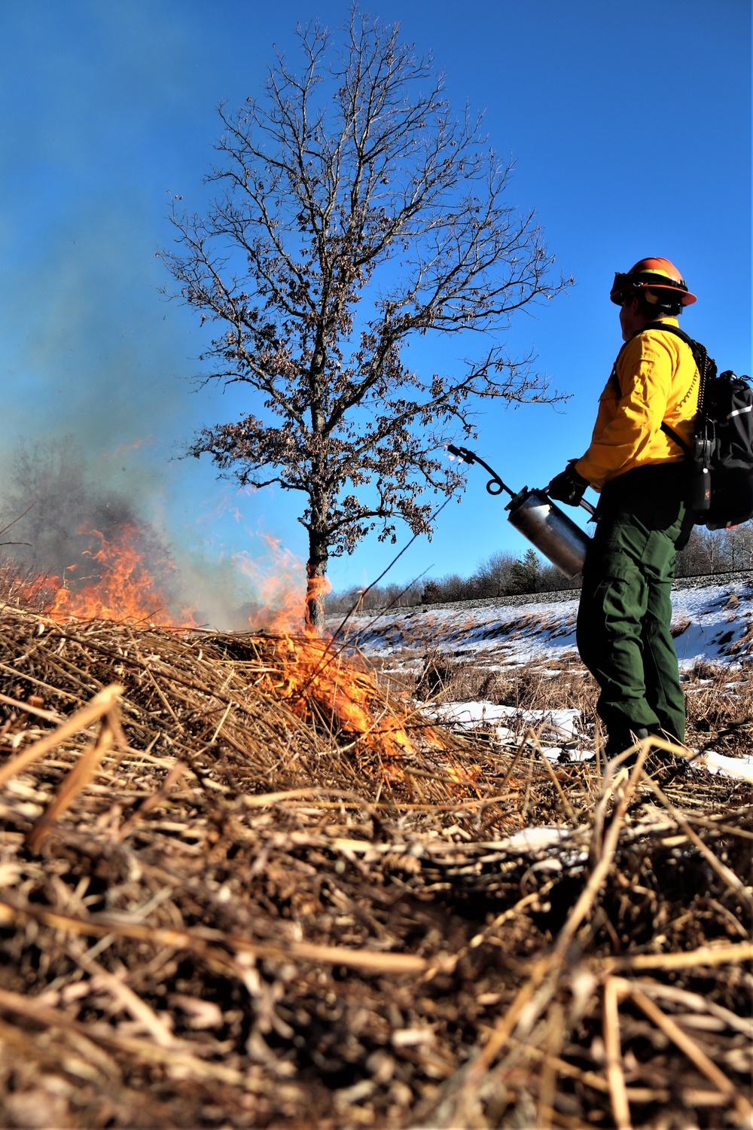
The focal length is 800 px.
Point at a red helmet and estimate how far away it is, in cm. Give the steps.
Pixel: (650, 280)
Edges: (614, 280), (684, 280)
Span in pixels = 684 − 614 = 70 px
Actual span ≈ 26.0 cm
Distance = focal length × actual span / span in pixels = 800 × 26.0 / 70 = 297.1 cm
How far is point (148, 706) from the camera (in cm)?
184.5
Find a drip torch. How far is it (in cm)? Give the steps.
Pixel: (538, 519)
Edges: (449, 443), (583, 560)
Span in pixels = √((583 − 449)² + (560 − 443)²) = 178 px
Actual span ≈ 73.9 cm
Distance = focal length × actual span / span in pixels = 800 × 73.9 / 178 = 332.1 cm
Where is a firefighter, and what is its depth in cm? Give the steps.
Pixel: (635, 512)
Edges: (622, 749), (653, 258)
Span in pixels = √((653 − 622)² + (749 − 258)²) = 492 px
Actual span ≈ 169.9 cm
Distance = focal length × actual span / span in pixels = 800 × 169.9 / 492 = 276.3 cm
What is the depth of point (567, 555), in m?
3.323
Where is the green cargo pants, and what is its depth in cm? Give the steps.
Pixel: (635, 603)
Edges: (622, 748), (640, 468)
Span in pixels = √((640 − 622)² + (748 − 468)²) = 281 px
Actual span ≈ 96.2 cm
Distance = focal length × actual span / span in pixels = 800 × 96.2 / 281 = 273.9 cm
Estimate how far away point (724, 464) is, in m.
2.750
